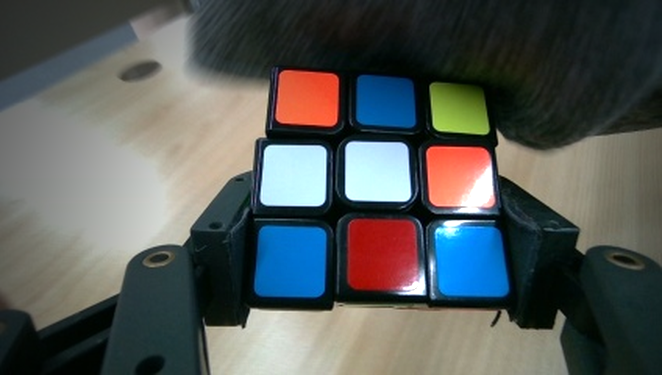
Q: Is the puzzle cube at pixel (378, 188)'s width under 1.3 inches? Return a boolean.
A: False
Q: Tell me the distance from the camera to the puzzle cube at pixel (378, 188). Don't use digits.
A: Three inches.
